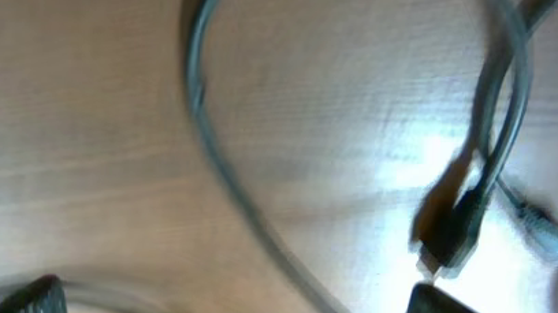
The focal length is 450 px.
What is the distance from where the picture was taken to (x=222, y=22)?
0.16 meters

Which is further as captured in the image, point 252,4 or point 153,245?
point 153,245

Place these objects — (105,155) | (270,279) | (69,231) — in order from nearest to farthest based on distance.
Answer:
(105,155)
(69,231)
(270,279)

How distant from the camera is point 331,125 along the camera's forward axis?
7.31 inches

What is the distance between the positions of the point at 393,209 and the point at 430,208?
0.02 m

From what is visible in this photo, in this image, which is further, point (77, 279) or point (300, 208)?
point (77, 279)

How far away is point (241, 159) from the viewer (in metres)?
0.19

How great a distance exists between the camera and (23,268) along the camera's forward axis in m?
0.22

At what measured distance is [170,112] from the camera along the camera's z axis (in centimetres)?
17.9

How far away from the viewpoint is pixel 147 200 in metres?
0.20

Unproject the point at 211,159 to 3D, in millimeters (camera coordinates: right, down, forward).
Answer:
(-30, 1, 192)

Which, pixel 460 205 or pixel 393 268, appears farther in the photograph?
pixel 393 268

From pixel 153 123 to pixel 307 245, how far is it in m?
0.10

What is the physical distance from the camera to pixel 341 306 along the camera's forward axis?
24.6 centimetres

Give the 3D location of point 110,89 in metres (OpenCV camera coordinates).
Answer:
(-0.068, -0.027, 0.172)

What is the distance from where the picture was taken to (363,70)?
17.3 centimetres

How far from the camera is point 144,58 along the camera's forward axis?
0.17 meters

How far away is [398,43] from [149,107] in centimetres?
10.0

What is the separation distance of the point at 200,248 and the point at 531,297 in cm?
17.5

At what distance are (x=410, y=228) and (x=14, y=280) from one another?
207 mm

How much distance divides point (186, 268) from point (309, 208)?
0.07 meters

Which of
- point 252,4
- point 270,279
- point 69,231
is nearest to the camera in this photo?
point 252,4

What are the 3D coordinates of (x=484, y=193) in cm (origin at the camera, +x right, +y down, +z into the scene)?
(9.0, 1.6, 20.3)
